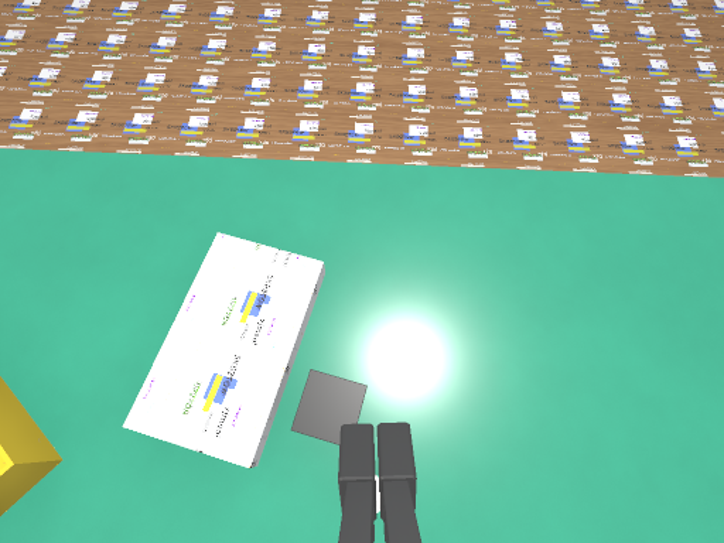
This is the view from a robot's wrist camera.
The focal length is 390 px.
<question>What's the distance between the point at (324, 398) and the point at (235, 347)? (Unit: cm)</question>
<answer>approx. 7 cm</answer>
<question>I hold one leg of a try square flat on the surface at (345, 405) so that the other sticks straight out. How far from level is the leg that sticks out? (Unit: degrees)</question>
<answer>approx. 90 degrees</answer>
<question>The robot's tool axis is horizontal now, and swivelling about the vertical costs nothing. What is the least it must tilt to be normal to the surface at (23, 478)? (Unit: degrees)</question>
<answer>approx. 0 degrees</answer>
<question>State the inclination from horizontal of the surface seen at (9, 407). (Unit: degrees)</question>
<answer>approx. 90 degrees</answer>
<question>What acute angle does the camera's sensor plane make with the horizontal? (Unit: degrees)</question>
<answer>approx. 23 degrees</answer>
